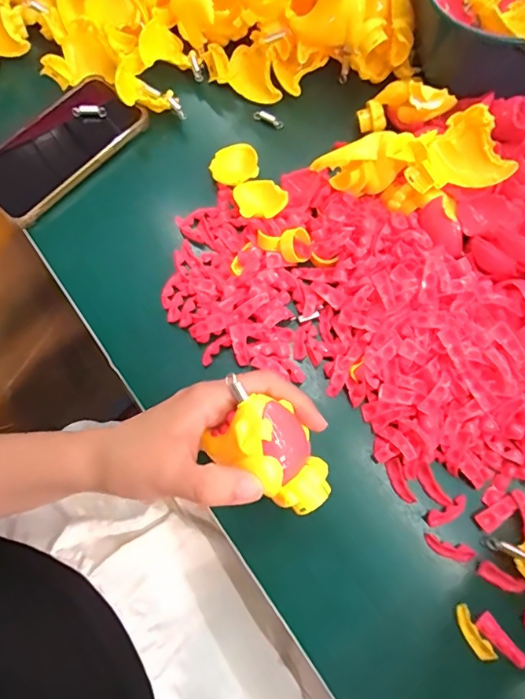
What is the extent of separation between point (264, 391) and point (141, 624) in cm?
20.8

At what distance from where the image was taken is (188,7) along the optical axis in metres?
0.386

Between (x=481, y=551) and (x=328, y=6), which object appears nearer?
(x=481, y=551)

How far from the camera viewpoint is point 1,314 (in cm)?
48.9

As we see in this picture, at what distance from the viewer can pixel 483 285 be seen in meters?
0.319

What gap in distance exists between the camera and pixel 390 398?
308mm

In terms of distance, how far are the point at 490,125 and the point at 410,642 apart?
0.339 metres

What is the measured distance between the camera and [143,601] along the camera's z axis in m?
0.352

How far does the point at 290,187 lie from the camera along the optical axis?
373 mm

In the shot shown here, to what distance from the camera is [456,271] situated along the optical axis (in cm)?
31.8

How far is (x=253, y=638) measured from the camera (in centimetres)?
35.4

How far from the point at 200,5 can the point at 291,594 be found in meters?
0.449

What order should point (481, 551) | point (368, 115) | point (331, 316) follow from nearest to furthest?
1. point (481, 551)
2. point (331, 316)
3. point (368, 115)

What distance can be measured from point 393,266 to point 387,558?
19.1cm

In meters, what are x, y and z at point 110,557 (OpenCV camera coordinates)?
(-0.113, 0.155, 0.354)

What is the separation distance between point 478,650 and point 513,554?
0.190 ft

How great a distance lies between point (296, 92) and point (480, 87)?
0.152 m

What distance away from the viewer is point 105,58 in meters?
0.412

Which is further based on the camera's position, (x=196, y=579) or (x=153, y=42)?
(x=153, y=42)

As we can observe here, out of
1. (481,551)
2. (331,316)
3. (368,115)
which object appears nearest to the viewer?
(481,551)

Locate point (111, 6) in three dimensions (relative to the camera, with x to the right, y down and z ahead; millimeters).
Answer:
(-133, -304, 402)

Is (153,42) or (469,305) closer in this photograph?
(469,305)

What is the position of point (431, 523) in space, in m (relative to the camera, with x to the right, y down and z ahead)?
(0.107, 0.110, 0.301)
